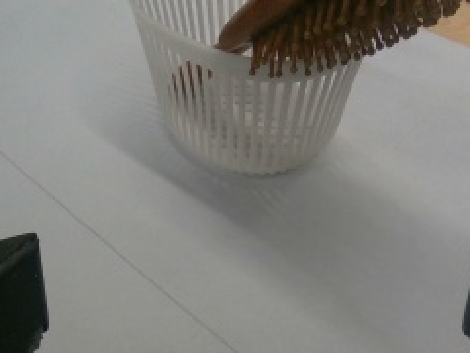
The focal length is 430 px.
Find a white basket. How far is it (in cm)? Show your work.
Location: (253, 122)
Endpoints: (136, 17), (327, 142)
Size in pixels = √((327 - 136)² + (142 - 17)²) = 228 px
Actual size ≈ 13.3 cm
Distance from the camera = focal length · actual size / size in pixels = 430 · 13.3 / 228 = 25.1 cm
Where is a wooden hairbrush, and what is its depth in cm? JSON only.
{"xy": [324, 28], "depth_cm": 16.2}
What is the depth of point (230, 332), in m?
0.226
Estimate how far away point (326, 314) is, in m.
0.229
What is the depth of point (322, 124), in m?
0.249
